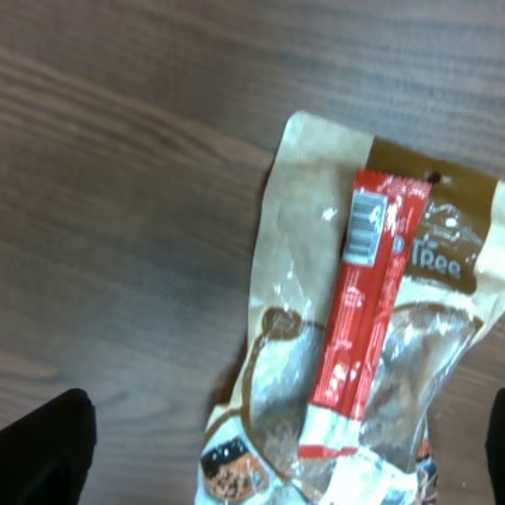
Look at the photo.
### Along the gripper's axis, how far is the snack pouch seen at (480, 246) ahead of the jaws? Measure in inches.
5.5

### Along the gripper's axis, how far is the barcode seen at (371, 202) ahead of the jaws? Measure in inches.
4.9

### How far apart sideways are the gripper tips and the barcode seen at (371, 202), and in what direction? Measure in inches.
1.6 right

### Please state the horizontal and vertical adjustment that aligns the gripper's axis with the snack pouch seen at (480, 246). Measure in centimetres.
10.1 right, 2.6 down

